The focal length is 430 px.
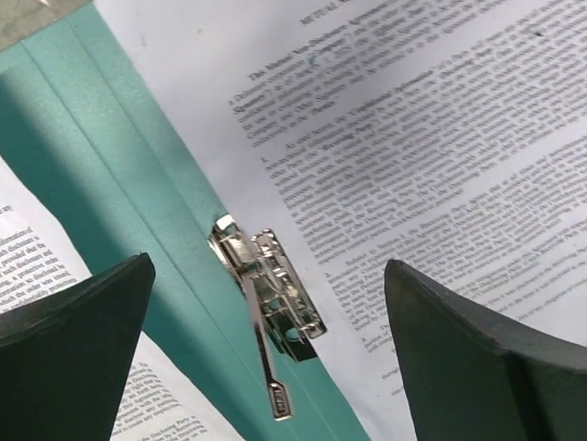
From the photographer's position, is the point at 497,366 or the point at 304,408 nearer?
the point at 497,366

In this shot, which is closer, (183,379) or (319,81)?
(319,81)

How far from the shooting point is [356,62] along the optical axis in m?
0.187

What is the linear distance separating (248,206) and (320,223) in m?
0.037

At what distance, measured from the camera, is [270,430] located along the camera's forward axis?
0.258 m

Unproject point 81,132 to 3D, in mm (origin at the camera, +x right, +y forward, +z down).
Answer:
(-92, 181, -38)

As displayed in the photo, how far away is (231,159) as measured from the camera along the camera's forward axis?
0.638ft

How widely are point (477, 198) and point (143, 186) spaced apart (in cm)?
16.5

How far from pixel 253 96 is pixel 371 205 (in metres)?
0.078

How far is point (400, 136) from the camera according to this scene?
20.2cm

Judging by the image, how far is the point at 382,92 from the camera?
0.193m

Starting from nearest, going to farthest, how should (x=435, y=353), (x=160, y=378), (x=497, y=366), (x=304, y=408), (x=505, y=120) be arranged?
(x=497, y=366) < (x=435, y=353) < (x=505, y=120) < (x=160, y=378) < (x=304, y=408)

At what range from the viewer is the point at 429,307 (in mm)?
104

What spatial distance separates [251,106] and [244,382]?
15.3cm

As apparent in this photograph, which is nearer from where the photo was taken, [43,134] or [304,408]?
[43,134]

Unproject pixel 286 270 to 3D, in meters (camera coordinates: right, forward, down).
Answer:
(-0.003, 0.219, 0.026)

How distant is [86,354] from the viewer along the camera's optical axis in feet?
0.330

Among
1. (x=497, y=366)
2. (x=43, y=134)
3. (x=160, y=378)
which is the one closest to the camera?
(x=497, y=366)

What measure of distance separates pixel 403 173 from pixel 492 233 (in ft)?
0.207

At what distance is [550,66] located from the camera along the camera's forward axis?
0.201 m

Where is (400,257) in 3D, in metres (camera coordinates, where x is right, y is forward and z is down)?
(0.056, 0.226, 0.019)

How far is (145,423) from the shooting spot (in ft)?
0.795
